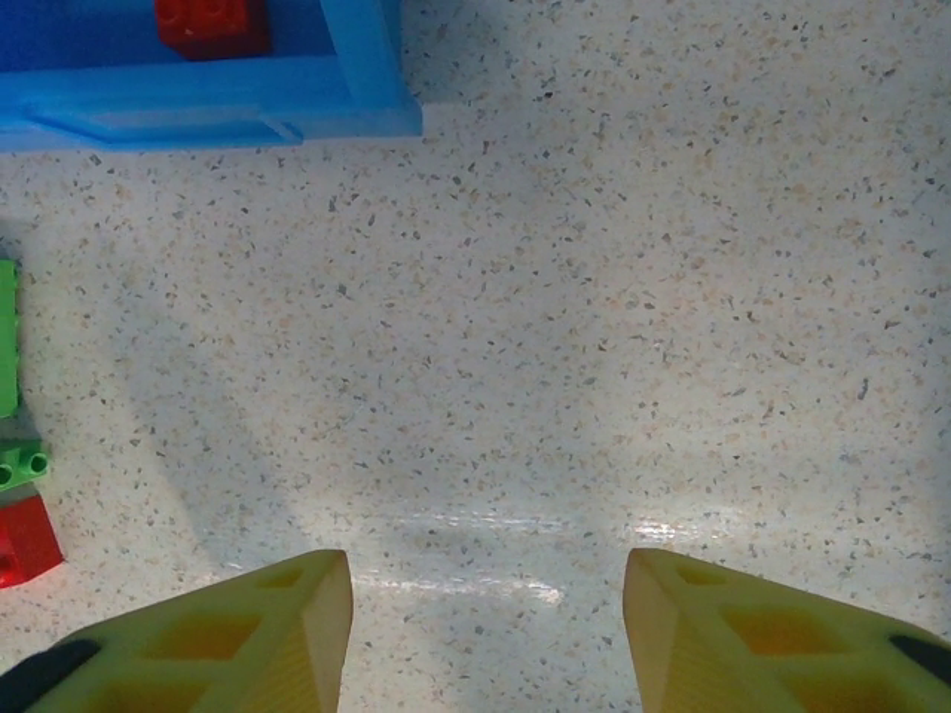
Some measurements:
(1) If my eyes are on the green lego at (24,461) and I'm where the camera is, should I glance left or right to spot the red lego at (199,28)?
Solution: right
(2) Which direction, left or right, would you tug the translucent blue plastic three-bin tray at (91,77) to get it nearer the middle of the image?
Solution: right
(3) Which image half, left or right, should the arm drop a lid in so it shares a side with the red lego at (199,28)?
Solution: left
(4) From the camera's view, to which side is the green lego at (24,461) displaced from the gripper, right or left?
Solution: left
